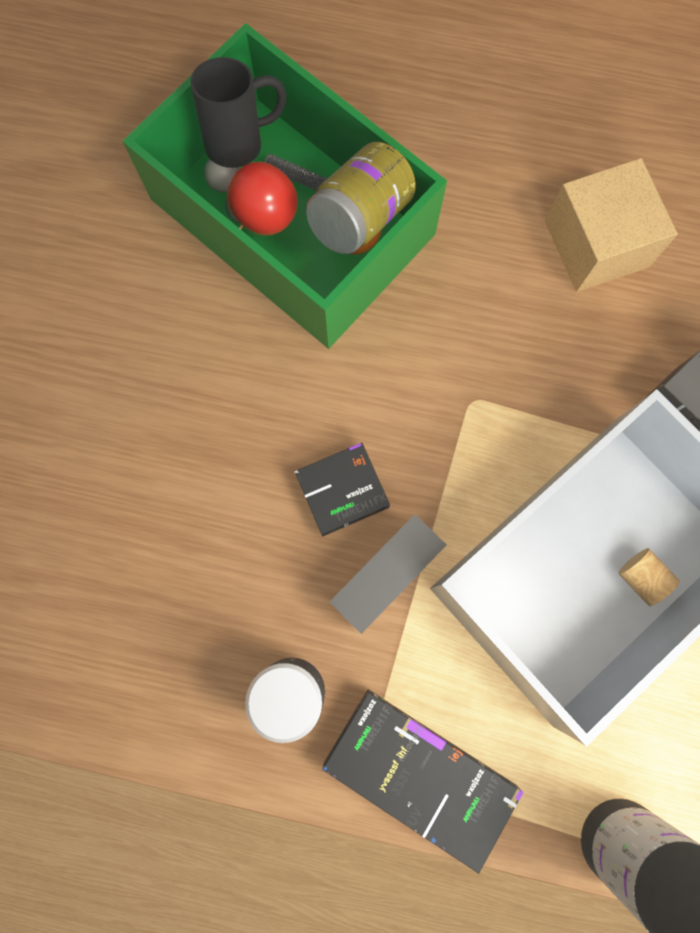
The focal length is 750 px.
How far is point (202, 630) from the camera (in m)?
0.849
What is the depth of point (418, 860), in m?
1.630
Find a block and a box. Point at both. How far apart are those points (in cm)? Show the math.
Block: at (387, 573), depth: about 79.0 cm
Box: at (609, 224), depth: about 85.0 cm
Offset in the image plane: about 46.0 cm
Depth offset = 85.0 - 79.0 = 6.0 cm
Straight-line distance = sqrt(offset in the image plane^2 + depth offset^2) = sqrt(46.0^2 + 6.0^2) = 46.4 cm
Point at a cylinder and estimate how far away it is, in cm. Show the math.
Pixel: (649, 577)
Edge pixels: (631, 559), (666, 595)
Size in pixels = sqrt((666 - 631)^2 + (595 - 559)^2) = 50 px
Actual size: about 5.2 cm
Depth = focal length * actual size / size in pixels = 750 * 5.2 / 50 = 78.0 cm
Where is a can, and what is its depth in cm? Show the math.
Pixel: (285, 700)
Edge pixels: (259, 673), (313, 726)
Size in pixels = sqrt((313 - 259)^2 + (726 - 673)^2) = 76 px
Actual size: about 7.2 cm
Depth = focal length * actual size / size in pixels = 750 * 7.2 / 76 = 71.1 cm
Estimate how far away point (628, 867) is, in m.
0.674
